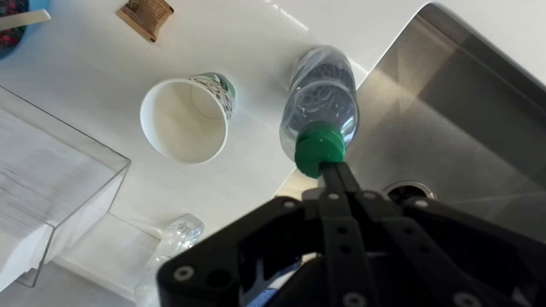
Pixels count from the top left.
In this image, the depth of the green lid located at (319, 146) is roughly 18.8 cm.
The distance from the camera to pixel (470, 68) is 52.4 cm.
In this image, the depth of pixel (134, 210) is roughly 50.8 cm.
From pixel (13, 163) to the green lid located at (319, 146) it is 39.1 cm.
The distance between the lens and pixel (201, 65) is 39.3 cm.
Subtracting the depth of pixel (6, 14) from that of pixel (460, 172) gives 26.4 cm.
Pixel (120, 64) has a depth from the camera of 40.3 cm.
Along the camera's viewing axis, pixel (13, 163) is 37.7 cm out.
